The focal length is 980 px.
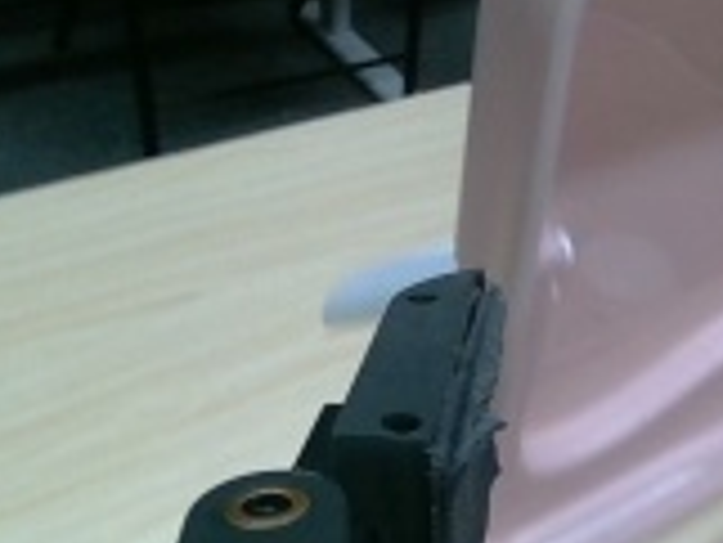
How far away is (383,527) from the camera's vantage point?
76 millimetres

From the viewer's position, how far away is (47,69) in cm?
187.4

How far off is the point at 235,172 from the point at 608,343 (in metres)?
0.381

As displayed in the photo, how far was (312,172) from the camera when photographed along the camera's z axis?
0.554 meters

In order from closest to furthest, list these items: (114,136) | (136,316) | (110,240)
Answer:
(136,316), (110,240), (114,136)

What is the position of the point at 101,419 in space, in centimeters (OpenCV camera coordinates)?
(-10.1, 5.9, 41.3)

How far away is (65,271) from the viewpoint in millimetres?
485

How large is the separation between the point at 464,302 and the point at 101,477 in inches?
12.61

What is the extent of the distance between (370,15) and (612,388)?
194.3 centimetres

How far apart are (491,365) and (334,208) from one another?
0.436 meters

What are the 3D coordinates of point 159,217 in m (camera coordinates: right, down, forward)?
(-0.098, -0.027, 0.518)

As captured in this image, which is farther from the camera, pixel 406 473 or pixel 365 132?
pixel 365 132

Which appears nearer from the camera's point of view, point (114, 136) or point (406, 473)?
point (406, 473)

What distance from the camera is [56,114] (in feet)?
5.779

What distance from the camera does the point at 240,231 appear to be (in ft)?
1.677

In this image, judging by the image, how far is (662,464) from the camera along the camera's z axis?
0.211 meters

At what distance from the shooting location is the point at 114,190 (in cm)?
53.6

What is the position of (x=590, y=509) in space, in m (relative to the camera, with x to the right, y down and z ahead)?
(0.049, 0.051, 0.203)

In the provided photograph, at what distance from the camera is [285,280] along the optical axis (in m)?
0.482

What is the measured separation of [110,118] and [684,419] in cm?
164.2

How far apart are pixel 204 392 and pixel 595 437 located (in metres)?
0.252

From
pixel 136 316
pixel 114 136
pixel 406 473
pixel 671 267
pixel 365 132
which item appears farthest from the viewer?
pixel 114 136

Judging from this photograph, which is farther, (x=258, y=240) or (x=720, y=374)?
(x=258, y=240)
